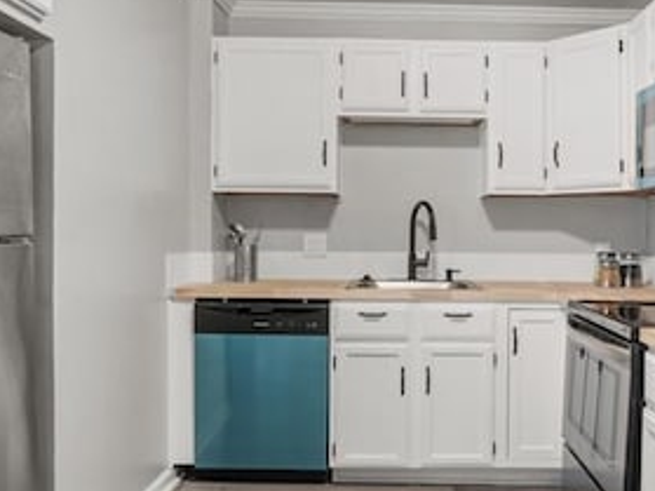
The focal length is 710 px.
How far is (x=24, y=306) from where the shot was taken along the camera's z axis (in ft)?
7.00

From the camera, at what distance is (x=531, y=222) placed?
3.91 meters

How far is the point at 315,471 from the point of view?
3.40 m

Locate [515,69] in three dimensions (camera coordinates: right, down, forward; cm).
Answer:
(97, -90, 353)

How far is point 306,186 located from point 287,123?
1.10 feet

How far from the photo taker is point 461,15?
3804 mm

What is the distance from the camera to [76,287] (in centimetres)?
246

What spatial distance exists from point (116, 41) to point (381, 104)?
54.2 inches

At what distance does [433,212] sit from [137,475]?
77.1 inches

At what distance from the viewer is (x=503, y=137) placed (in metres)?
3.56

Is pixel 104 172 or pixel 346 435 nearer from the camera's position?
pixel 104 172

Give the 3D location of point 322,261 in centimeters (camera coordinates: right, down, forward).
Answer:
(-1, 9, 401)

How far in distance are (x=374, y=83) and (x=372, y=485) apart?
196cm

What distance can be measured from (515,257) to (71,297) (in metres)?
2.41

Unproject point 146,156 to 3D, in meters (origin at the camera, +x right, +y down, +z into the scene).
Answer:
(-0.74, -0.38, 3.07)

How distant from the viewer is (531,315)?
10.6 feet

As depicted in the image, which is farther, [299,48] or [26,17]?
[299,48]

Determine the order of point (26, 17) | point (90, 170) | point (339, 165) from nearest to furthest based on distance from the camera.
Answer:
1. point (26, 17)
2. point (90, 170)
3. point (339, 165)

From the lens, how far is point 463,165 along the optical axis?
155 inches

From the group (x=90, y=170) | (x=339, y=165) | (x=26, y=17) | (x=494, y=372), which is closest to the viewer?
(x=26, y=17)

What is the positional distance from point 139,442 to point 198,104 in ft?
5.40

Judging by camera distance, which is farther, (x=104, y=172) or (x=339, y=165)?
(x=339, y=165)

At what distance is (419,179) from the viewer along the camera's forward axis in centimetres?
395
